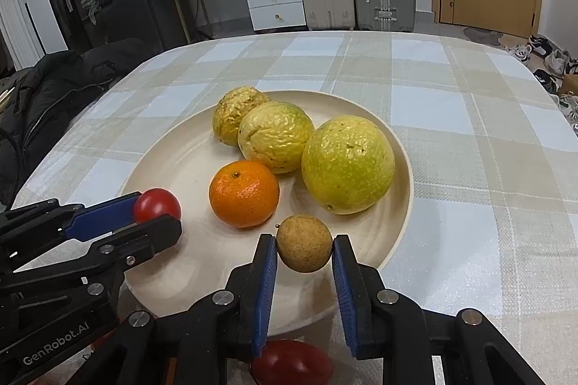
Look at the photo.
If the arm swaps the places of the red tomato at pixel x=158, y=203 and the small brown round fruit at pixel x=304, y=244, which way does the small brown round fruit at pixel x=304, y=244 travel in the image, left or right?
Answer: left
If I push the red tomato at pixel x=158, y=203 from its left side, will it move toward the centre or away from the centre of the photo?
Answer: toward the centre
